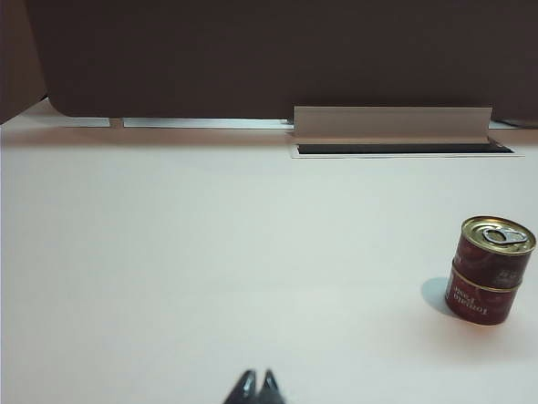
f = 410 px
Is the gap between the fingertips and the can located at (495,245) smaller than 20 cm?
no
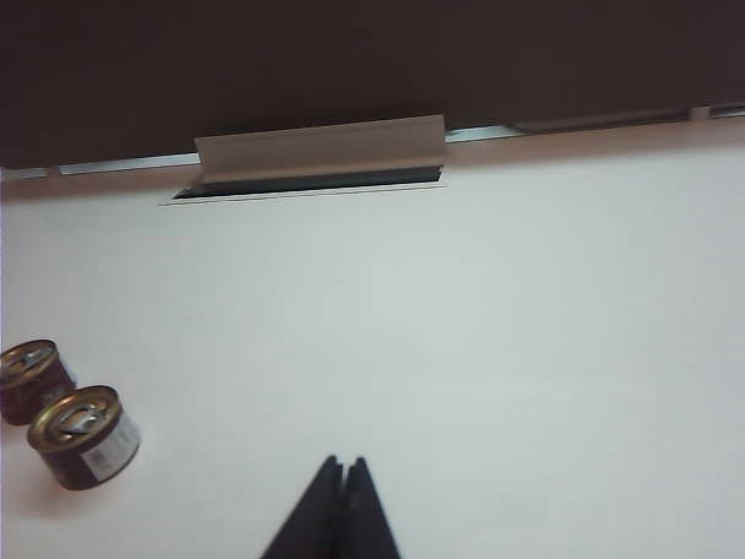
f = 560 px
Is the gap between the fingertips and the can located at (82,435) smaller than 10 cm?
no
